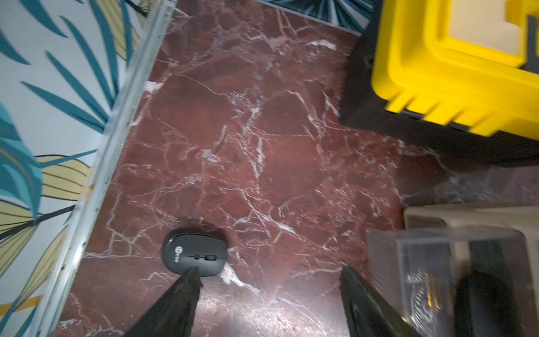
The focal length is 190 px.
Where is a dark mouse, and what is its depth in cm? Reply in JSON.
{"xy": [189, 248], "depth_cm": 27.4}
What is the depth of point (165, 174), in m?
0.312
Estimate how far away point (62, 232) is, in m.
0.327
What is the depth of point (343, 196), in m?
0.327
